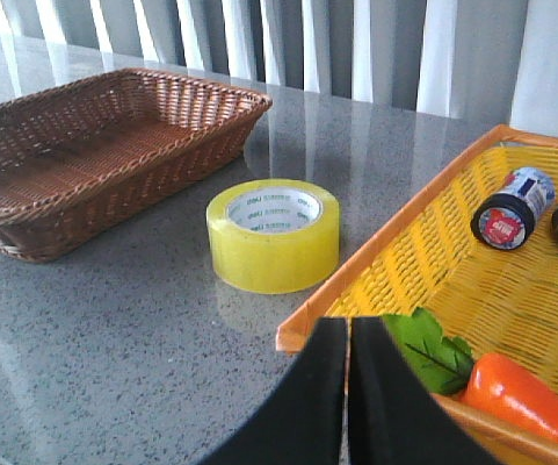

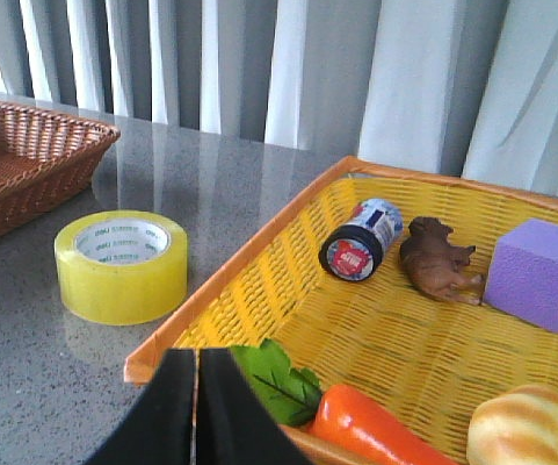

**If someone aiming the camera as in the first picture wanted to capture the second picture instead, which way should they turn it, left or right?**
right

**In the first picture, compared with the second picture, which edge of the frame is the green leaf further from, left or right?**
left

